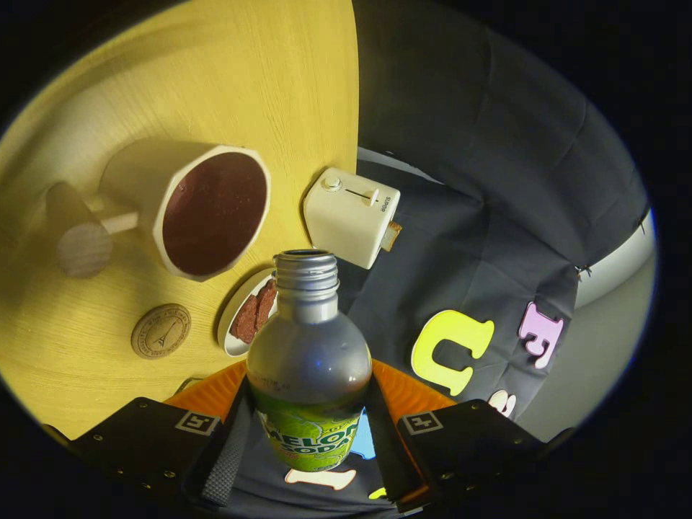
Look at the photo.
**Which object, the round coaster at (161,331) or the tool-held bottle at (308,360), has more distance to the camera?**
The round coaster.

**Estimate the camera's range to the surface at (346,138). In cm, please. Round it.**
45 cm.

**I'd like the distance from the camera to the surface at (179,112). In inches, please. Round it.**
5 in.

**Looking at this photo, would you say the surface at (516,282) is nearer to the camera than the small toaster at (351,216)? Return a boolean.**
False

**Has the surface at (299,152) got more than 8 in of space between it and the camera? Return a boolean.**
True

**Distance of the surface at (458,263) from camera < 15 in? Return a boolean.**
False

